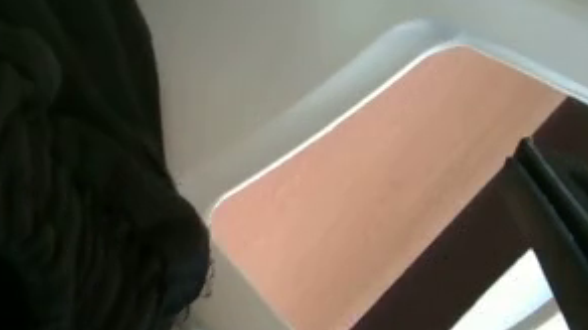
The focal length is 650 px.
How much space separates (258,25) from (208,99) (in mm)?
47

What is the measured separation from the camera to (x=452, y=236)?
0.76 m

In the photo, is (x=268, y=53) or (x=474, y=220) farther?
(x=474, y=220)

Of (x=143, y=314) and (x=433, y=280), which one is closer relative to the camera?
(x=143, y=314)

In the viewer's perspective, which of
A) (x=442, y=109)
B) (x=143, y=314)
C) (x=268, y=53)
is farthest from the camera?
(x=442, y=109)

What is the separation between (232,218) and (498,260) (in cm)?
29.0

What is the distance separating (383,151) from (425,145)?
52 millimetres

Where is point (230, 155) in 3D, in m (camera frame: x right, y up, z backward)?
(-0.024, 0.003, -0.243)

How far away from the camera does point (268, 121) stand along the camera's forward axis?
25.5cm

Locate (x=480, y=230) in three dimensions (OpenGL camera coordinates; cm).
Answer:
(20.2, -7.3, -74.3)

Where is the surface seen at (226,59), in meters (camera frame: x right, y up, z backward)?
(-0.030, 0.047, -0.292)

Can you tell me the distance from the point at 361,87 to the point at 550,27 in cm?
6.7

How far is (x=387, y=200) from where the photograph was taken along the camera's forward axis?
699 mm

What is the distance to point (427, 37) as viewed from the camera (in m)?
0.25

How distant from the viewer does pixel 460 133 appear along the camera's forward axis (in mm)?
709

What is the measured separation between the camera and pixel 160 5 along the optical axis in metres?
0.34

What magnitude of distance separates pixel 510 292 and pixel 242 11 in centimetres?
47.6

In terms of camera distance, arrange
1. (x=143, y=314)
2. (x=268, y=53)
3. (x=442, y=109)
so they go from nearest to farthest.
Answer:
(x=143, y=314) < (x=268, y=53) < (x=442, y=109)

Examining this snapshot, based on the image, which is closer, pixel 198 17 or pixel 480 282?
pixel 198 17

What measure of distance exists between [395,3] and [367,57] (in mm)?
29

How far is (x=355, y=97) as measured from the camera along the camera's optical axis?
0.817 ft

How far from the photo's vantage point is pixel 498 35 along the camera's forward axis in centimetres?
24.2

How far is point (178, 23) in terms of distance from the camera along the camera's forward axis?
32.4 cm
